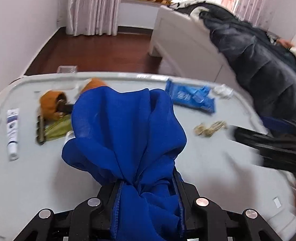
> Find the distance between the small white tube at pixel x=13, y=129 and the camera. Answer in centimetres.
20.5cm.
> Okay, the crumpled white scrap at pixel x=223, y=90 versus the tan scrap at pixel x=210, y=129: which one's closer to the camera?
The tan scrap.
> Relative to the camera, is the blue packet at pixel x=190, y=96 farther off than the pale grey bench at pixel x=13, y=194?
Yes.
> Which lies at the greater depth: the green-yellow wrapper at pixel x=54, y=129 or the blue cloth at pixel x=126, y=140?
The green-yellow wrapper.
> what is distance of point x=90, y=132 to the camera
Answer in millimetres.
107mm.
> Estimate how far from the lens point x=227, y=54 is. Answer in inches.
19.2in.
